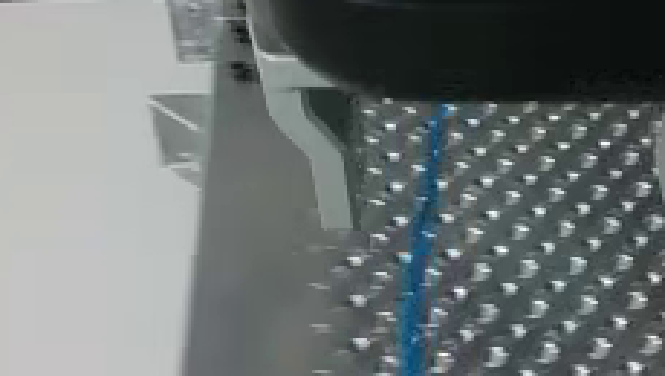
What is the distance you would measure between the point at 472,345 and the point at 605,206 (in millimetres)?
94

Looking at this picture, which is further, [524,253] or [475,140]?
[475,140]

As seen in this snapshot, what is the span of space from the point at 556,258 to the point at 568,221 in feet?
0.07

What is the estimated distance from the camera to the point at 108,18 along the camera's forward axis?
525 millimetres

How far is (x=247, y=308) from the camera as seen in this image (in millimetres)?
346

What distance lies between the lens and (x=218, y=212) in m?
0.38

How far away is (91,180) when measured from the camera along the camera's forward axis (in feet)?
1.37

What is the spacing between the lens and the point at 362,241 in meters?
0.36

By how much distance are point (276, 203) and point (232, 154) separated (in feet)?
0.12

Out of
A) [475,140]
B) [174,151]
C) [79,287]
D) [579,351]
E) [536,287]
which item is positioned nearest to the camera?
[579,351]

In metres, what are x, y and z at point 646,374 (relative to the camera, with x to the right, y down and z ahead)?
(0.115, 0.069, 0.314)

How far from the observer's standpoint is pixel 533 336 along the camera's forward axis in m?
0.33

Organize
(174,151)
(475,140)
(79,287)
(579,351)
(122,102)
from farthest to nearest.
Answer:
(122,102) > (174,151) > (475,140) > (79,287) > (579,351)

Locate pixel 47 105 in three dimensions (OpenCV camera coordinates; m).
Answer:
(-0.141, -0.042, 0.463)

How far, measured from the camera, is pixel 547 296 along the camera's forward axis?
34.0cm

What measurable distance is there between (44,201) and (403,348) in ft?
0.60

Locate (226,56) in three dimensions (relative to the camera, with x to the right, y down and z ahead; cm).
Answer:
(-5.3, -6.6, 45.3)

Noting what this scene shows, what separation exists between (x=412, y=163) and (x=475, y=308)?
0.08 m

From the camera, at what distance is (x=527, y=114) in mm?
416

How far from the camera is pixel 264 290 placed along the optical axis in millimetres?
350

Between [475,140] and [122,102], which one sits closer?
[475,140]

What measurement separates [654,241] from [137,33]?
308 mm
